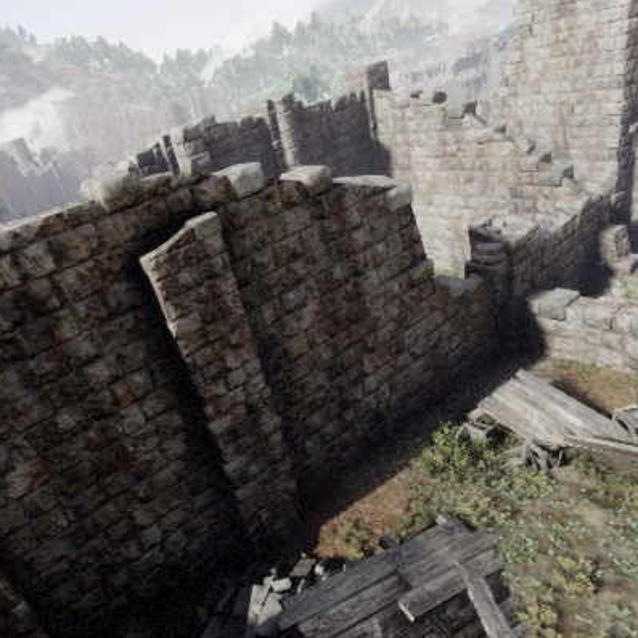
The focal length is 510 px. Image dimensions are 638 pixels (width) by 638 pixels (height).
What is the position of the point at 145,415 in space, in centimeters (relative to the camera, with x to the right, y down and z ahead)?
(-291, 162, 835)

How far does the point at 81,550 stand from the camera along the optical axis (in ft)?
26.7

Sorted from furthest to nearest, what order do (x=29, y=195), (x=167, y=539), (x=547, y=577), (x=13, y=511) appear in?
(x=29, y=195)
(x=167, y=539)
(x=547, y=577)
(x=13, y=511)

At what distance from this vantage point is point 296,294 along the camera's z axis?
32.6ft

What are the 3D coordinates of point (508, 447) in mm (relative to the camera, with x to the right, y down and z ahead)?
(4245, 2920, 11620)

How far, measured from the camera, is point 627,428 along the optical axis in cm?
1133

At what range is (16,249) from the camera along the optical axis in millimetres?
6676

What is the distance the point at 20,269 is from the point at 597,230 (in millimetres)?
16871

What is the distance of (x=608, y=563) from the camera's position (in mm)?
8485

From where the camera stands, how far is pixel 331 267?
10.4 m

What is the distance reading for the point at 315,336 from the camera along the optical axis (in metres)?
10.5

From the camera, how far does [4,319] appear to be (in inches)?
265

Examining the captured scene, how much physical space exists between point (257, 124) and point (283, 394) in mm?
12494

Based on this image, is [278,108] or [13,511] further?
[278,108]

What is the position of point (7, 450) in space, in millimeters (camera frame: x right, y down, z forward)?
(-4499, 1901, 7070)

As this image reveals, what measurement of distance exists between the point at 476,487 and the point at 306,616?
16.7 ft

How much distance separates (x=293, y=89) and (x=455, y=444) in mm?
80402

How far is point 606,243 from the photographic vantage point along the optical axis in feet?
56.9

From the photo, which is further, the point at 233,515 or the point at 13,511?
the point at 233,515

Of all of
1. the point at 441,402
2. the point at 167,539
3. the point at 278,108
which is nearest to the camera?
the point at 167,539

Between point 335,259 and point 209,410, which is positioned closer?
point 209,410

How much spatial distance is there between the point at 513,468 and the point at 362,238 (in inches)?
228

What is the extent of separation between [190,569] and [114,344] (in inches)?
196
